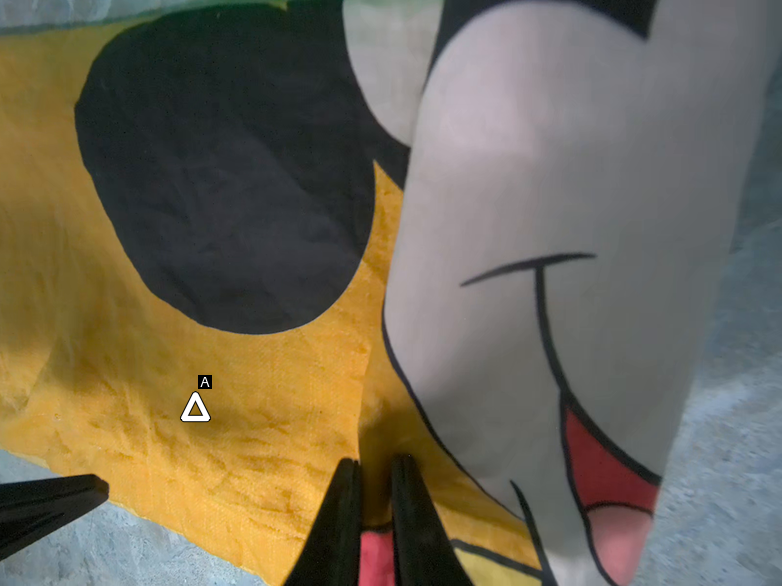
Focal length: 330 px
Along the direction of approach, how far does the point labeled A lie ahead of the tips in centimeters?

Close to 6.4 centimetres.

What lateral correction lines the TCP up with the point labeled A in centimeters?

Estimate: 8.8 centimetres left.

